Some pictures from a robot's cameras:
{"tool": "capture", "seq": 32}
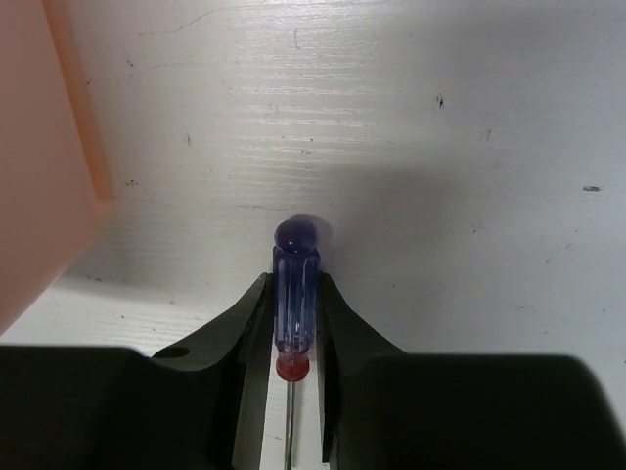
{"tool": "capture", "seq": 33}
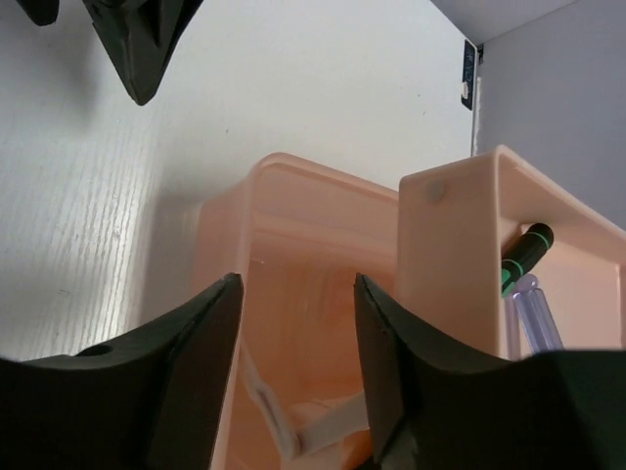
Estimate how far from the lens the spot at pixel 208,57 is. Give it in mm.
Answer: It's 314 millimetres away.
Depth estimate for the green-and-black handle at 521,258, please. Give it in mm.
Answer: Around 211 millimetres.
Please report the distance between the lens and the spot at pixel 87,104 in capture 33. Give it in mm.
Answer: Its depth is about 256 millimetres.
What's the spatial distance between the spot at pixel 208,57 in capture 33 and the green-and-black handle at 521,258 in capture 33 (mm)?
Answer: ~278 millimetres
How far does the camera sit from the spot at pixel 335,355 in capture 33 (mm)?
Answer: Roughly 389 millimetres.
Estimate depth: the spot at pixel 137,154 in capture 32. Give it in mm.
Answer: The camera is 134 millimetres from the spot at pixel 137,154 in capture 32.
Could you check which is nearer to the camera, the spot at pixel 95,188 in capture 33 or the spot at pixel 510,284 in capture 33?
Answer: It's the spot at pixel 510,284 in capture 33.
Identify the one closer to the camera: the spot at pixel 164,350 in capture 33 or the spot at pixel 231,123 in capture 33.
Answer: The spot at pixel 164,350 in capture 33.
